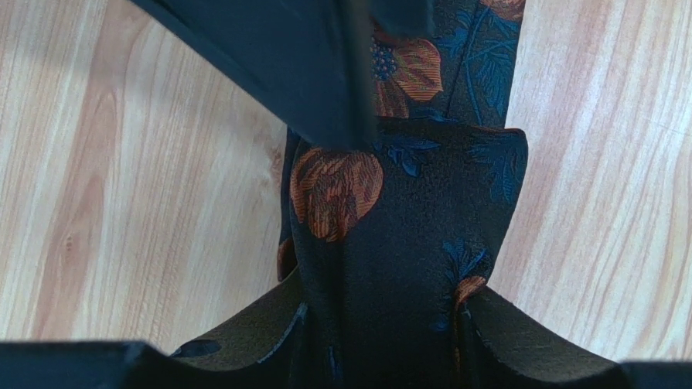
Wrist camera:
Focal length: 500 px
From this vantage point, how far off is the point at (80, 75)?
7 inches.
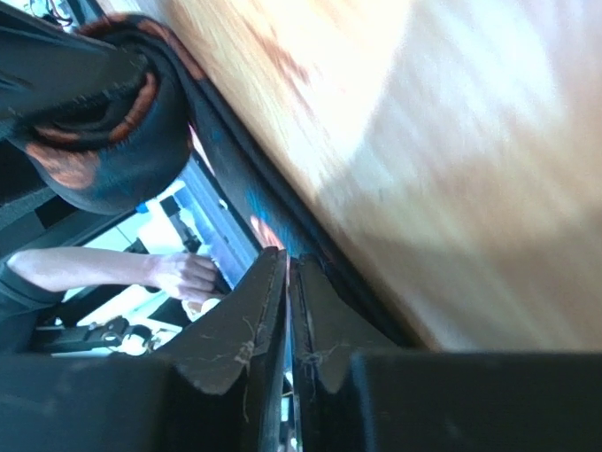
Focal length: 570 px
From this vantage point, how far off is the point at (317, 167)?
5 inches.
